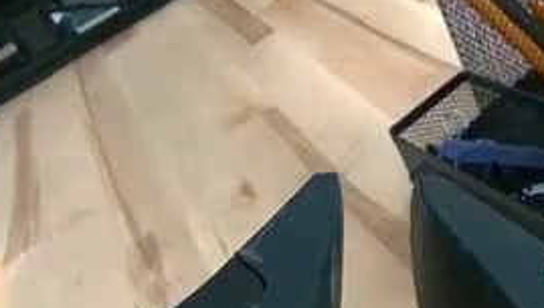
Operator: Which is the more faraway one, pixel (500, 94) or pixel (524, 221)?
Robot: pixel (500, 94)
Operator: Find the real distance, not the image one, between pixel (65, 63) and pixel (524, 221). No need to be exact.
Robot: 548 millimeters
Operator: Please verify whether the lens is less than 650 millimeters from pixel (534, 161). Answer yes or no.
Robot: yes
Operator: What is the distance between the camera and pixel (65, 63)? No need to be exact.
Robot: 692 millimeters
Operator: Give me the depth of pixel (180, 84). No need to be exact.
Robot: 542 millimeters
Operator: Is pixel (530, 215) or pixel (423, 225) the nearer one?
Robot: pixel (423, 225)
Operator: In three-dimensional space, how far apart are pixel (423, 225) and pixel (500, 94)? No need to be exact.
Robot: 246 millimeters
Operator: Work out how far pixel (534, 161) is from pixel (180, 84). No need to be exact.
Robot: 320 millimeters
